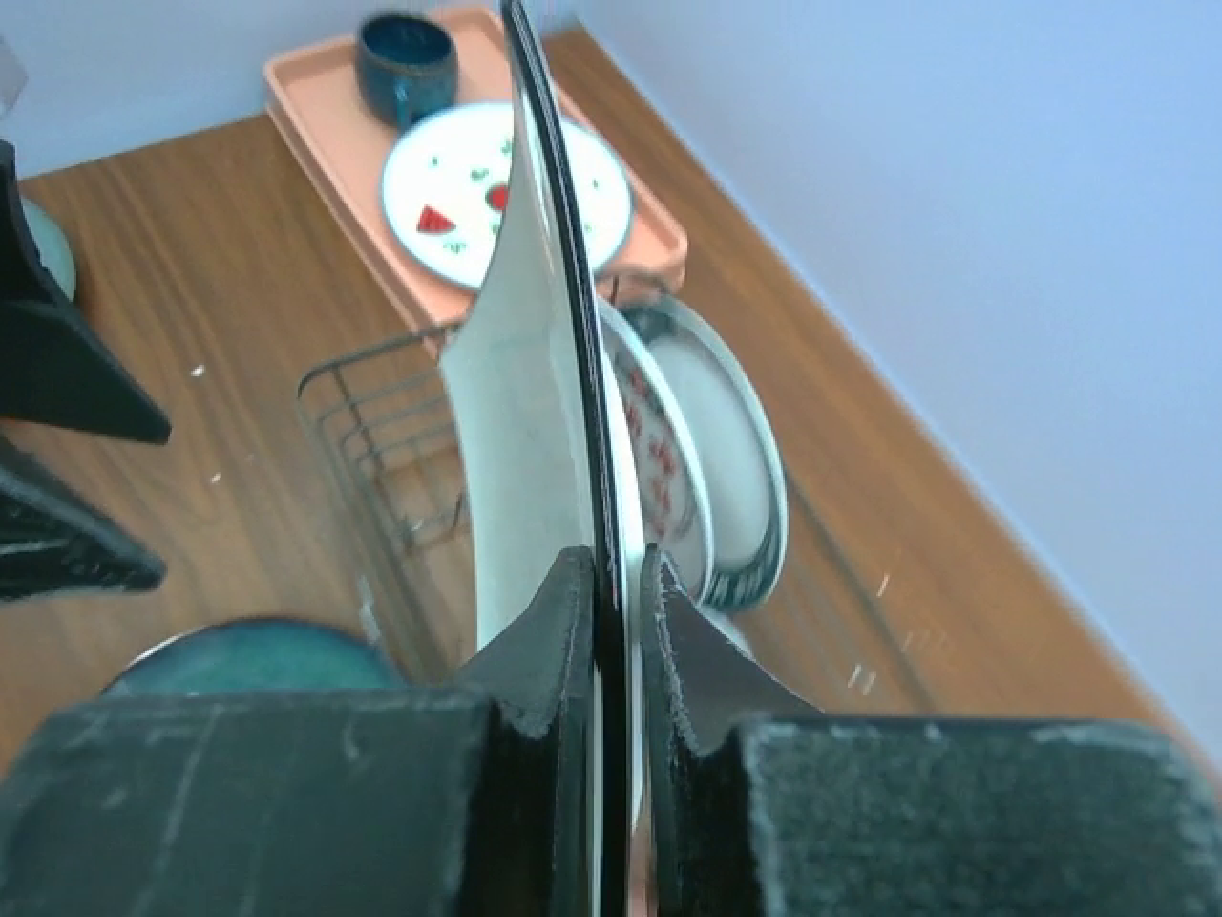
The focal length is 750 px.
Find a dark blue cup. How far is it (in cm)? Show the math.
Position in the image: (405, 52)
Edges: (358, 72), (457, 72)
Size in pixels = 457 - 358 = 99 px
Real size ≈ 8.1 cm
Distance = focal length × real size / size in pixels = 750 × 8.1 / 99 = 61.4 cm
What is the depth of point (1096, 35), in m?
0.42
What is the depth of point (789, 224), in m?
0.68
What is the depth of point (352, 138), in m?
0.63
